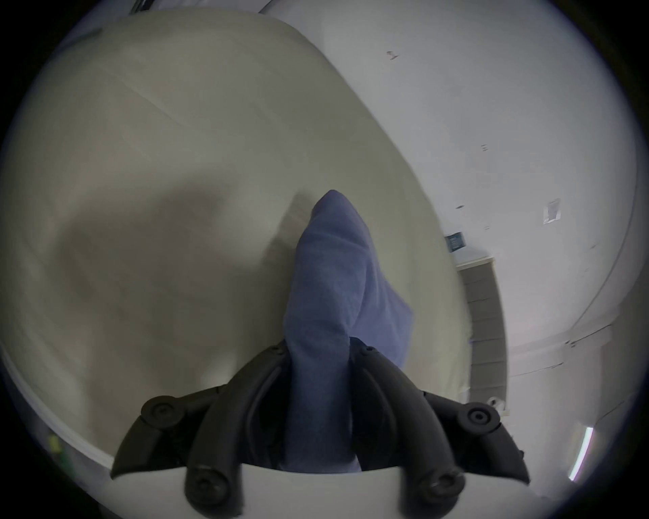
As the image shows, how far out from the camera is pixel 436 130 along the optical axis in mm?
731

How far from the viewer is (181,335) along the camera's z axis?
8.9 cm

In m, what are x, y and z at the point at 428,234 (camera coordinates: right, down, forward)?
(0.395, -0.100, 0.663)

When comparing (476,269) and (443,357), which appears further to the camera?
(476,269)

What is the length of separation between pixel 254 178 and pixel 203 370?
0.525 ft

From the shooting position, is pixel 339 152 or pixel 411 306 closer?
pixel 339 152

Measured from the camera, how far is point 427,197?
1.031 metres

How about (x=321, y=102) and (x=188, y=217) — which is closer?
(x=188, y=217)

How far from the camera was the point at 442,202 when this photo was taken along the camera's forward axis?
106.1 centimetres

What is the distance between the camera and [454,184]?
93.7cm

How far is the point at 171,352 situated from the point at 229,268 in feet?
0.230

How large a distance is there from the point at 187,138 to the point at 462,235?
159.2 centimetres

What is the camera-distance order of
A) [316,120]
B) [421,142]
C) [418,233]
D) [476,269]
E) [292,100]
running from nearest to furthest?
[292,100]
[316,120]
[418,233]
[421,142]
[476,269]

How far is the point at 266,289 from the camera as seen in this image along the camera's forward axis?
0.143 m

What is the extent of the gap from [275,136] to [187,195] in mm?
136

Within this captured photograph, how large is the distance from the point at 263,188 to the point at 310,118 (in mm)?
201

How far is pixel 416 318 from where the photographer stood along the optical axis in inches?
14.03

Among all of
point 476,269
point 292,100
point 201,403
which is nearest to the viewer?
point 201,403

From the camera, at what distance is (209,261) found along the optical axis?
11.6 cm

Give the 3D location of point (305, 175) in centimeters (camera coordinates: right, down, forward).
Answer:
(-2.4, -10.1, 21.2)

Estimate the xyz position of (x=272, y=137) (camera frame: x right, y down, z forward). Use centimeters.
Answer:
(-6.1, -14.4, 18.9)

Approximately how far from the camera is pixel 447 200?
1034mm

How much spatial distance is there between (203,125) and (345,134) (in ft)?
1.006
